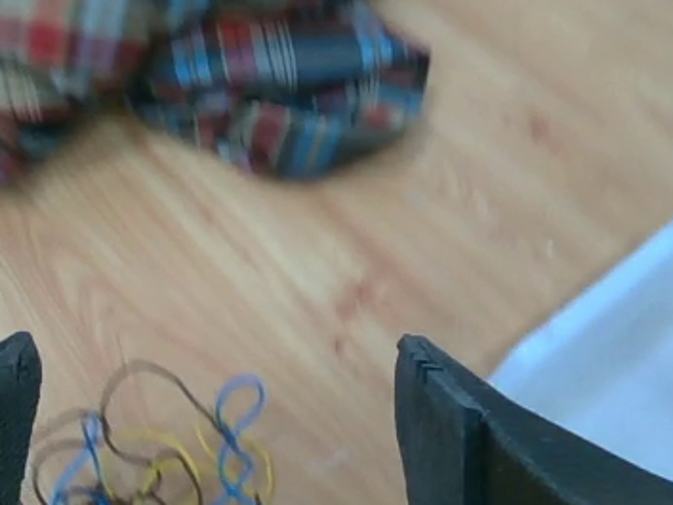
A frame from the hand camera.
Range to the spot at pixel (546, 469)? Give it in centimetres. 8.7
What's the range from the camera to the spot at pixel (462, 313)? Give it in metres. 0.453
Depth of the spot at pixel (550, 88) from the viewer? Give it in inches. 22.3
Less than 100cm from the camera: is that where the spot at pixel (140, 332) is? yes
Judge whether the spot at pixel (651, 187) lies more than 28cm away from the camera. yes
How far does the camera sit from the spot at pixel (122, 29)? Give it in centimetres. 44.8
